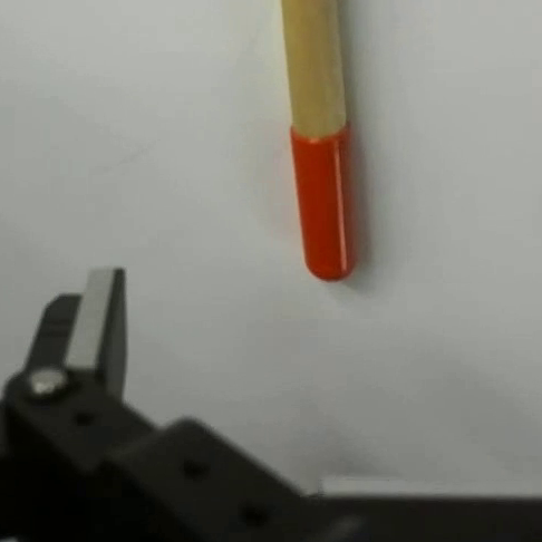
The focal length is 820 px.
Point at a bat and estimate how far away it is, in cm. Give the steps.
Pixel: (310, 26)
Endpoints: (283, 42), (340, 37)
Span in pixels = sqrt((340 - 283)**2 + (42 - 37)**2) = 57 px
Actual span ~ 1.4 cm
Distance from the camera = focal length * actual span / span in pixels = 820 * 1.4 / 57 = 20.1 cm
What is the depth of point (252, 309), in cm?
25.8
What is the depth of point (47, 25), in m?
0.210
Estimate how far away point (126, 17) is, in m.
0.208
